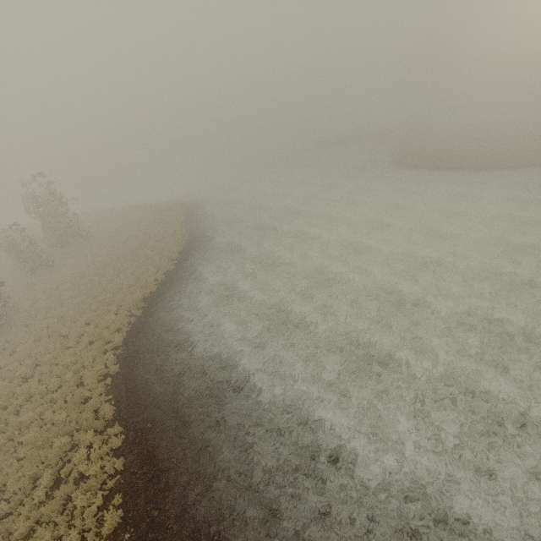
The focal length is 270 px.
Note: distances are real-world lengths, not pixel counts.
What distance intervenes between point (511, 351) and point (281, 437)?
11792mm

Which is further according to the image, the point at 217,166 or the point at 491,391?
the point at 217,166

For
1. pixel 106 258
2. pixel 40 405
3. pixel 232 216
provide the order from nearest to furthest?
pixel 40 405
pixel 106 258
pixel 232 216

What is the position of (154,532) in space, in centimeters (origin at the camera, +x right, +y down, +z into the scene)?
(-380, 859, 885)

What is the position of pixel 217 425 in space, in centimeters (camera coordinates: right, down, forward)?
(-227, 666, 1162)

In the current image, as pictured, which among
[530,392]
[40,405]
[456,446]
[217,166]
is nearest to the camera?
[456,446]

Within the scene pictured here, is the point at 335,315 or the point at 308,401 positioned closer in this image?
the point at 308,401

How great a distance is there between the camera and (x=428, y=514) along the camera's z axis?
851 centimetres

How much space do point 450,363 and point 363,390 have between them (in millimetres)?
4518

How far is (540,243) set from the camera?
66.9 ft

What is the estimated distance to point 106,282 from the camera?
22.6m

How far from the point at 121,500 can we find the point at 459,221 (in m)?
30.4

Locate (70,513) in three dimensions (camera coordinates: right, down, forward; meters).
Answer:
(-7.06, 8.58, 9.55)

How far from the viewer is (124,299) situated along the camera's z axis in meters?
20.1

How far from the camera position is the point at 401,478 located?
9375mm

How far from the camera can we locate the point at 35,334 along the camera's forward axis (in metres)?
17.8

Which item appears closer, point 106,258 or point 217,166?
point 106,258

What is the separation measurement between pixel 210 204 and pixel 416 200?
1017 inches

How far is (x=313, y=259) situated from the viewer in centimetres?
2255

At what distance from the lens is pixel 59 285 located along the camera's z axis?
23688 mm
